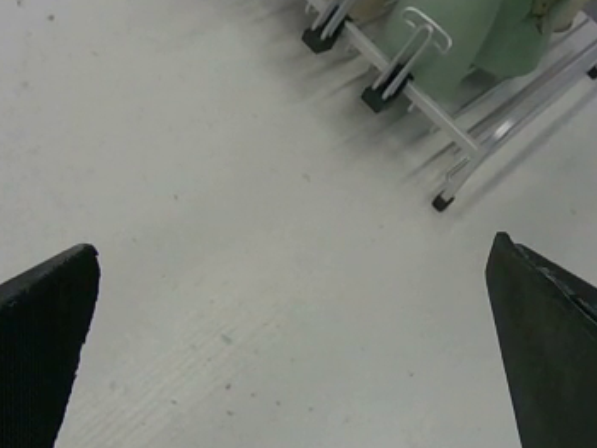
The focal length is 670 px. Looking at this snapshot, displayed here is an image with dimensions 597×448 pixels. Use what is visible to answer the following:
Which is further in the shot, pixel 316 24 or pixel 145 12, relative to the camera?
pixel 145 12

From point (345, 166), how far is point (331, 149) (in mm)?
18

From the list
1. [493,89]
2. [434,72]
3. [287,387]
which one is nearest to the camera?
[287,387]

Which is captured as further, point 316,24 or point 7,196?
point 316,24

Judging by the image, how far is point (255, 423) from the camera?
15.95 inches

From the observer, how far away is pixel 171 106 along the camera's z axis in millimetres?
502

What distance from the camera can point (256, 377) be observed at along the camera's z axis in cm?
41.9

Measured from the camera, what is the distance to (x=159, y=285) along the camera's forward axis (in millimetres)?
430

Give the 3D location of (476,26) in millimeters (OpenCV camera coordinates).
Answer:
(128, -142, 464)

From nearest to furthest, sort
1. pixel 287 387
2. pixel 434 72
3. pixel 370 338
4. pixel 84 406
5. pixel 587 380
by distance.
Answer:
pixel 587 380 → pixel 84 406 → pixel 287 387 → pixel 370 338 → pixel 434 72

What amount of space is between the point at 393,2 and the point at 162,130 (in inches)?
10.20

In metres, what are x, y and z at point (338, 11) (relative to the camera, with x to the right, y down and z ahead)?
(0.030, -0.161, 0.492)

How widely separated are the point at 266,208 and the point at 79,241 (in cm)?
13.0

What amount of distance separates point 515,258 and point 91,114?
0.402 metres

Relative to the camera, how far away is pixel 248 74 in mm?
543

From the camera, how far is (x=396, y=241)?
0.504m

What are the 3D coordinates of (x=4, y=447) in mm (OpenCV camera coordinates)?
(-48, 36, 113)

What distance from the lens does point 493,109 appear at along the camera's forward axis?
614 mm

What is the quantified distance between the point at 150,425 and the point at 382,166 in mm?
267

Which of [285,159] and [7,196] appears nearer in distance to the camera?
[7,196]

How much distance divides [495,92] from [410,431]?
34.6 cm

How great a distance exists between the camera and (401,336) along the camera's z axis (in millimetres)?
464

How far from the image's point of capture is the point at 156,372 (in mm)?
403
